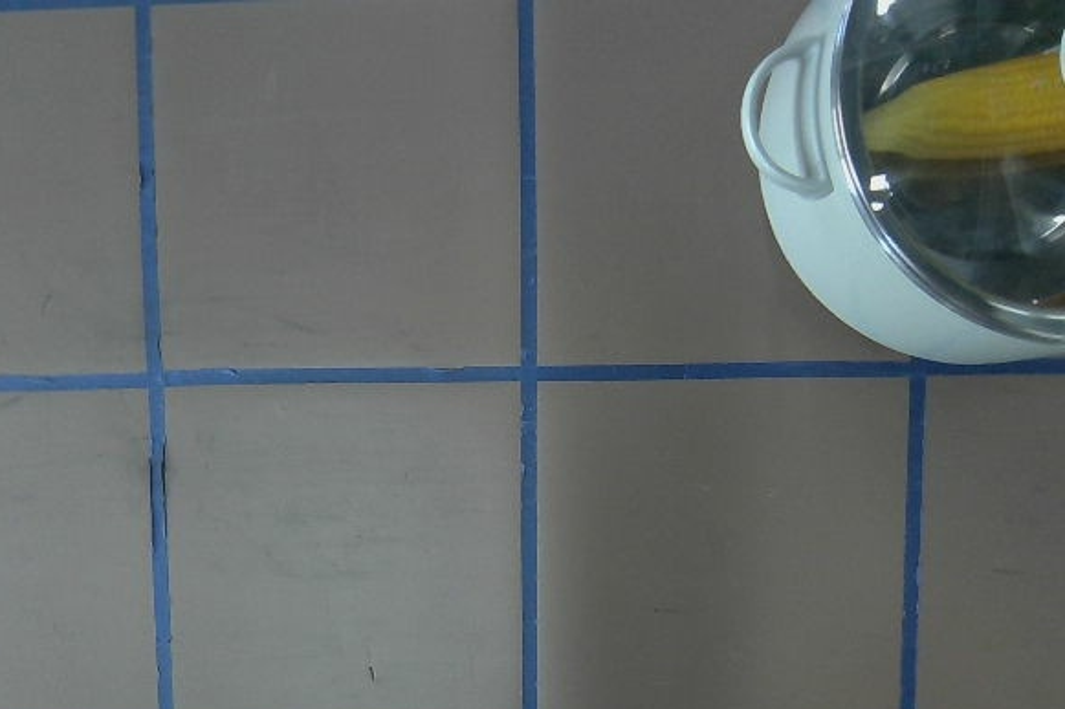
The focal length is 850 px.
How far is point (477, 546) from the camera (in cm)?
54.4
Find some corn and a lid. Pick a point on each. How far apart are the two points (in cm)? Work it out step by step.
Corn: at (994, 110), depth: about 42.4 cm
Lid: at (948, 87), depth: about 42.9 cm
Difference across the image: about 2.5 cm
Depth difference = 42.9 - 42.4 = 0.5 cm
Total distance = sqrt(difference across the image^2 + depth difference^2) = sqrt(2.5^2 + 0.5^2) = 2.5 cm
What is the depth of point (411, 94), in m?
0.527
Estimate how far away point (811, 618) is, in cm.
53.6
